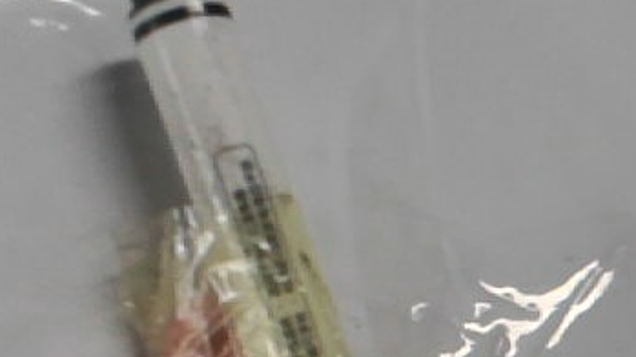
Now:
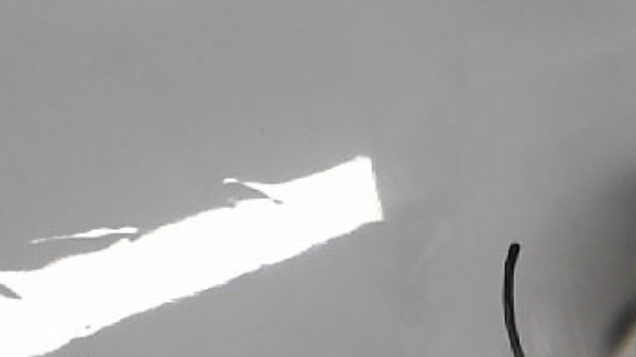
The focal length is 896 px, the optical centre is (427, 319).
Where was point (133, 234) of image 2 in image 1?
out of view
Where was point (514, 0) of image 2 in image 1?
out of view
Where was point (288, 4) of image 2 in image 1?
out of view
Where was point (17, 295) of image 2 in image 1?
out of view
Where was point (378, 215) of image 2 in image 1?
out of view
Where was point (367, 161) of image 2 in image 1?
out of view
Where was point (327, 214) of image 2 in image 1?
out of view
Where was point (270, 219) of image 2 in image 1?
out of view
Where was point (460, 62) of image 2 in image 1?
out of view
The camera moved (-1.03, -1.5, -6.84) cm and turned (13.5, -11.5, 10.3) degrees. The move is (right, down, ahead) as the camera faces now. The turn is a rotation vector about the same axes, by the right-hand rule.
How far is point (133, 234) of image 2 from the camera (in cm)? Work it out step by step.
Same point in image 1: out of view, so can't triangulate
Depth ~ 21.8 cm
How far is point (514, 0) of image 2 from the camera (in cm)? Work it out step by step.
Same point in image 1: out of view, so can't triangulate
Depth ~ 29.9 cm
